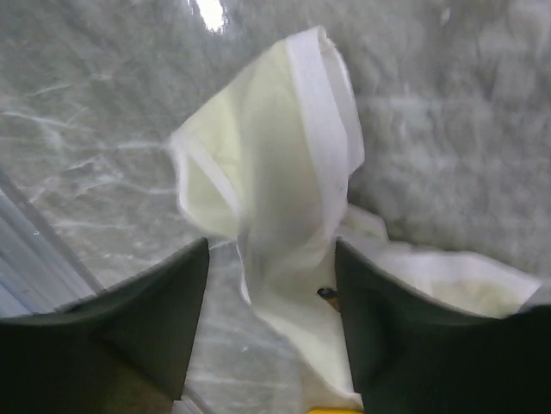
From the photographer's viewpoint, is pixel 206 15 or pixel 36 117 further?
pixel 36 117

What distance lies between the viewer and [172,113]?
17.4cm

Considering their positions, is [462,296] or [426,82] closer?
[426,82]

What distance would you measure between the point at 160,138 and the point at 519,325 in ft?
0.588

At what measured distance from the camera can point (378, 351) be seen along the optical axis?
7.5 cm

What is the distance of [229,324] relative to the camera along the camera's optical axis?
0.250m

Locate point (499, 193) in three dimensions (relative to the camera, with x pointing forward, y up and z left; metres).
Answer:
(0.175, 0.006, -0.114)

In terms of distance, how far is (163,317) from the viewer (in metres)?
0.089

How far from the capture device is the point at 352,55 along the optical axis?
0.151 meters

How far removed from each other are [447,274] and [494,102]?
98 millimetres

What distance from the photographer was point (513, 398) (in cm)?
3.6

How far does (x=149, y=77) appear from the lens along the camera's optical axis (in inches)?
6.54

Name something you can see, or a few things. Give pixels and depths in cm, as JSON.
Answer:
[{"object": "underwear", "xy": [284, 172], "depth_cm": 15.1}]

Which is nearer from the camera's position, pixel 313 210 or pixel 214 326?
pixel 313 210

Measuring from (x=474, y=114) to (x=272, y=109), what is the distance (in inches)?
3.75

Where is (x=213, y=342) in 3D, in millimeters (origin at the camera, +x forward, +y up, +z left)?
(263, -107, 53)

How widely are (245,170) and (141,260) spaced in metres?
0.115

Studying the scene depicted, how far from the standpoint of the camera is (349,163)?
0.161m
